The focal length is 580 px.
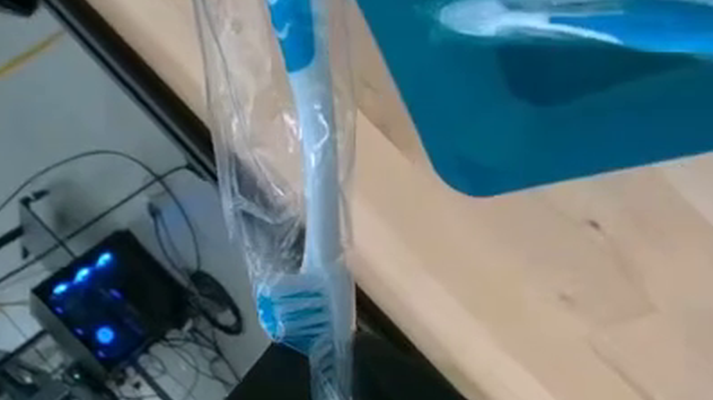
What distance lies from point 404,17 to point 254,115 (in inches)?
6.42

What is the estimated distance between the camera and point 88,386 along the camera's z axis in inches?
97.12

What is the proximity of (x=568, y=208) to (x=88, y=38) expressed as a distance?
13.95 inches

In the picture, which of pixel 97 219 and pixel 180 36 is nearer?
pixel 180 36

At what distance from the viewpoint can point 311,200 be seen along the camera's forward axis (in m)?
0.097

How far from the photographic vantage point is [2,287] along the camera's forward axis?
112.95 inches

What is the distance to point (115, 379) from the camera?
94.96 inches

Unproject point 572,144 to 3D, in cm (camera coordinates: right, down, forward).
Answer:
(7.9, -2.0, 23.1)

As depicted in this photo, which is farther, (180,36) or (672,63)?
(180,36)

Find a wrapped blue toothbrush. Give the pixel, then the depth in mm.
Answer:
(293, 192), 98 mm

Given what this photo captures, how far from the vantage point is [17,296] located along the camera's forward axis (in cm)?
286.5

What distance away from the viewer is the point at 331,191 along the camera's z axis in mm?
98

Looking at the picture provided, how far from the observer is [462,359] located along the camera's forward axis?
1.313ft

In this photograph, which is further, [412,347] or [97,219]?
[97,219]

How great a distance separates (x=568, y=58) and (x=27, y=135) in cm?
285.8

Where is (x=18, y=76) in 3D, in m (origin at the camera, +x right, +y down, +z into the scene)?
(-1.446, -0.538, 2.368)

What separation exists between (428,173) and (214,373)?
2.657 metres

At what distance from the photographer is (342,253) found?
0.329ft
